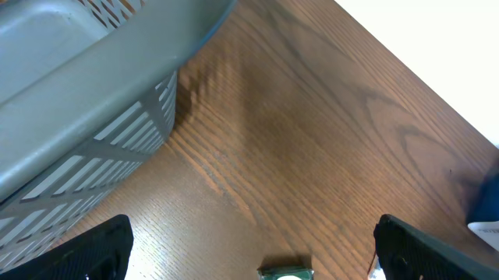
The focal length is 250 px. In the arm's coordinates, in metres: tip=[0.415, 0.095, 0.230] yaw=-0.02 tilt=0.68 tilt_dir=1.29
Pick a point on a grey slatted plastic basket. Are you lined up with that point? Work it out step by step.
Grey slatted plastic basket: at (89, 73)
Where the gripper would land if lowered straight down: (211, 201)
Gap right in the image ≈ -0.056 m
Gap up in the image ≈ 0.051 m
Image right, in the arm's axes = (cos(yaw), sin(yaw)) = (cos(-0.02), sin(-0.02)) = (1.000, -0.020)
Image up, in the arm's axes = (-sin(yaw), cos(yaw)) = (0.020, 1.000)
Move = gap right × image right + gap up × image up = -0.056 × (1.000, -0.020) + 0.051 × (0.020, 1.000) = (-0.055, 0.052) m
New position = tip + move = (0.415, 0.095) + (-0.055, 0.052) = (0.360, 0.147) m
Distance to move = √((-0.055)² + 0.052²) = 0.076 m
Lined up (within 0.02 m)? 0.076 ≥ 0.02, so no
